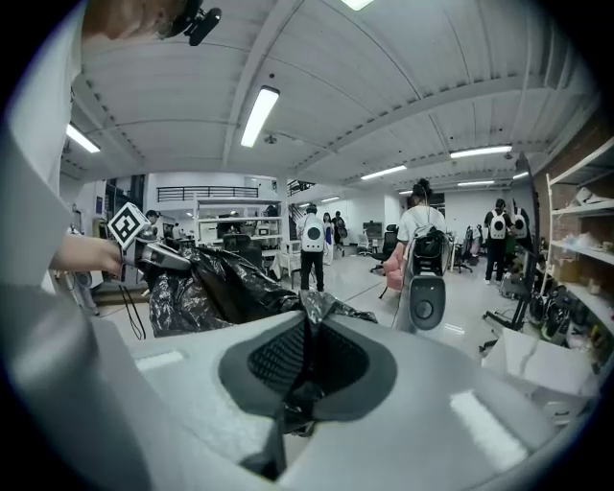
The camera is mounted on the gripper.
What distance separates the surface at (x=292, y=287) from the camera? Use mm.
About 2802 mm
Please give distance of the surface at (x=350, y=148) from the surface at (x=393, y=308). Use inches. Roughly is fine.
About 130 in
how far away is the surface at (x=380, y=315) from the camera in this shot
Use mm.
About 1749 mm
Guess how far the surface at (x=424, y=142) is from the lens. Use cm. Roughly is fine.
About 224 cm
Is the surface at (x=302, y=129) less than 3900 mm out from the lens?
Yes
